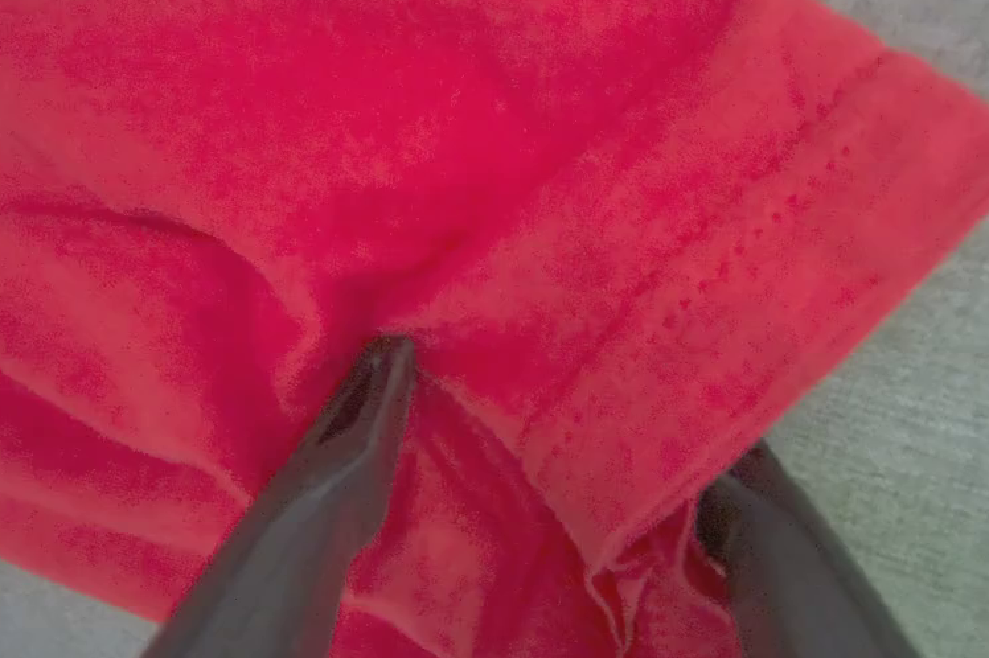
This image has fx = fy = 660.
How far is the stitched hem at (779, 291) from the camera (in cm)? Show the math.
Actual size ≈ 7.4 cm
Opposite edges: (572, 538), (955, 83)
Size in the image = √((955 − 572)² + (538 − 83)²) = 595 px
Distance from the camera = focal length × actual size / size in the image = 660 × 7.4 / 595 = 8.2 cm
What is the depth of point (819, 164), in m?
0.078
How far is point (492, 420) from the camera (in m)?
0.096
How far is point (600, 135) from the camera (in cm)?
8.7
